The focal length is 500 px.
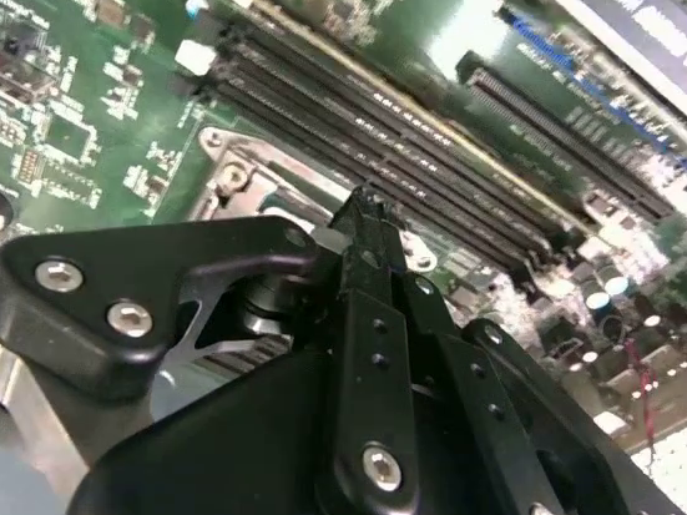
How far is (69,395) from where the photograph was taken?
0.066m

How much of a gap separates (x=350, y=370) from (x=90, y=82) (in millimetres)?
143

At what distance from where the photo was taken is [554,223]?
184 mm

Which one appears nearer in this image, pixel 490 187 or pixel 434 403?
pixel 434 403

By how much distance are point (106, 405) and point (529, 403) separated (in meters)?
0.079

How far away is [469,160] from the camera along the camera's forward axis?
17.2 centimetres

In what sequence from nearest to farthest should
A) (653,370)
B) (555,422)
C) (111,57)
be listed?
(555,422) → (111,57) → (653,370)

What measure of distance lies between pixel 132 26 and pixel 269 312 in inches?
4.23

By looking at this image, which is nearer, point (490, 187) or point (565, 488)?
point (565, 488)

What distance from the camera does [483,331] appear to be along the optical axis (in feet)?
0.385

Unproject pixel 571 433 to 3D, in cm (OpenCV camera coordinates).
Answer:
(4.3, 3.3, 9.4)

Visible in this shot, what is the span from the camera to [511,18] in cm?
14.5

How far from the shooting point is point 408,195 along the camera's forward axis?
18.1 cm

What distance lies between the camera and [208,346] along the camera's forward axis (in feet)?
0.332

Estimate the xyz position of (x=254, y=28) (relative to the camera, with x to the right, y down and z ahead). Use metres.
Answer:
(-0.027, -0.069, 0.147)

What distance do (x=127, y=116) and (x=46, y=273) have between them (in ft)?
0.387

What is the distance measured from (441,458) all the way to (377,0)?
0.416ft

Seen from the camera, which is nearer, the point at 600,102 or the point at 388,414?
the point at 388,414

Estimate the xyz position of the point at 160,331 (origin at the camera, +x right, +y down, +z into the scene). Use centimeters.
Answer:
(-2.6, 1.1, 7.0)

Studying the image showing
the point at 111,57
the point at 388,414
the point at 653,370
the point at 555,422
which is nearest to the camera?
the point at 388,414

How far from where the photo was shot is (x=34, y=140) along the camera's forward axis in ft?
0.577

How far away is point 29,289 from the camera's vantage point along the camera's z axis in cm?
6.5

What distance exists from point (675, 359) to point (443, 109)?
0.478ft
